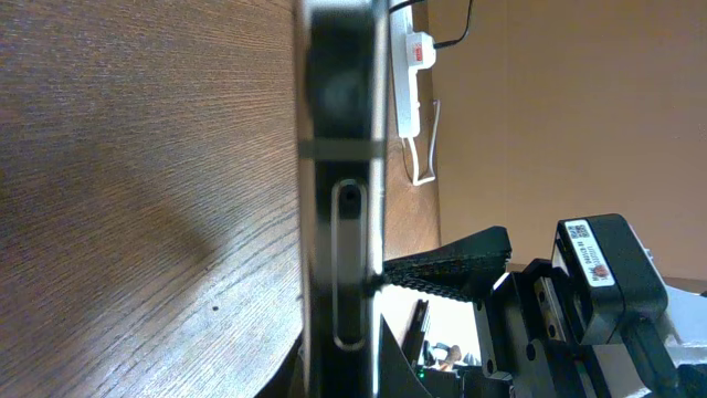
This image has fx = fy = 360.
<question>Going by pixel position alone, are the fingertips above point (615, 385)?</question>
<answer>yes</answer>
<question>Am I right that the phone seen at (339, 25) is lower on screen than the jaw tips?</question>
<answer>no</answer>
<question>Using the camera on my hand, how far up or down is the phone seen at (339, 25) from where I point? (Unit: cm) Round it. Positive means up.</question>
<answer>7</answer>
